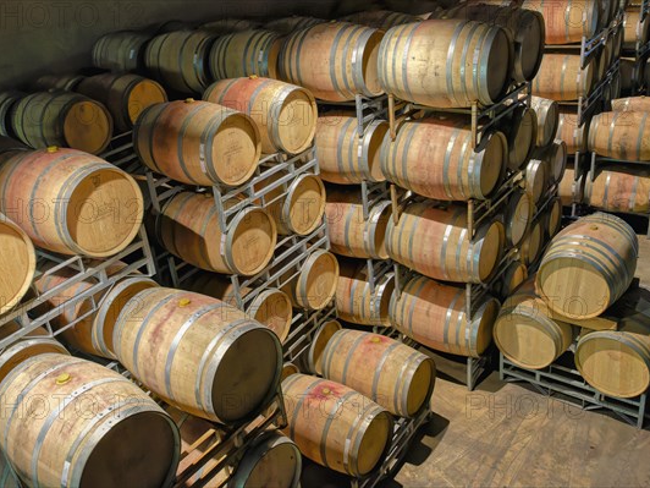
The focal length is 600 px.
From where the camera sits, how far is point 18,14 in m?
6.09

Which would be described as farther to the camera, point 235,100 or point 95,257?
point 235,100

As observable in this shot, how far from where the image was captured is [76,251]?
4.12 meters

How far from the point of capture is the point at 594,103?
947 cm

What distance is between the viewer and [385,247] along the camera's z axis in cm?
648

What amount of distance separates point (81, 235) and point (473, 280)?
365cm

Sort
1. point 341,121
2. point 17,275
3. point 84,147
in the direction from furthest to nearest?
1. point 341,121
2. point 84,147
3. point 17,275

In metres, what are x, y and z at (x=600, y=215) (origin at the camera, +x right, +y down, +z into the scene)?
(2.80, -0.29, 5.97)

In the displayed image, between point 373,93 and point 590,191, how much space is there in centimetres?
489

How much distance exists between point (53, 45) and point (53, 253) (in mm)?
2897

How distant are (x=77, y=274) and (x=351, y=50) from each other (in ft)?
10.7

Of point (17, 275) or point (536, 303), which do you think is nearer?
point (17, 275)

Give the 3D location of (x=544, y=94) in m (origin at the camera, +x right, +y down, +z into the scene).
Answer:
(3.23, -2.19, 8.68)

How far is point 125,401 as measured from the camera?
3340 millimetres

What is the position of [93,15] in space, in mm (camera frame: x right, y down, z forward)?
(-2571, -2539, 6689)

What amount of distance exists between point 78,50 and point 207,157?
3.09 metres

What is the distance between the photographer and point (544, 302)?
19.3 ft

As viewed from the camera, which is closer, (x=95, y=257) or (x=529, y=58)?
(x=95, y=257)

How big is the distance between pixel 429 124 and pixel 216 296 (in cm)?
263

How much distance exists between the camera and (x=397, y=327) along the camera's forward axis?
670cm

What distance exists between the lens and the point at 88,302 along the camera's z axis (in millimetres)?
4636

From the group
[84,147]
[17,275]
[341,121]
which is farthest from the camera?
[341,121]

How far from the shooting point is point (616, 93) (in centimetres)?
1064
